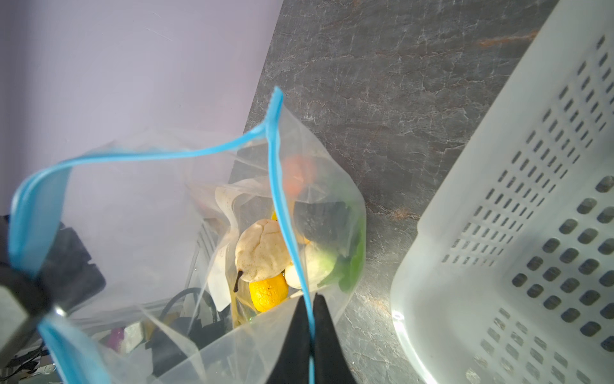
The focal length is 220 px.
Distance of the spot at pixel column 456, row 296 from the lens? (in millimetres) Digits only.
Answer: 145
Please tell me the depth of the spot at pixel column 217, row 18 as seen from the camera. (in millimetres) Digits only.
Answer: 458
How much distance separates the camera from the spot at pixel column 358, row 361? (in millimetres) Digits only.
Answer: 258
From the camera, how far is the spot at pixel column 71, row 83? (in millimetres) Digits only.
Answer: 378
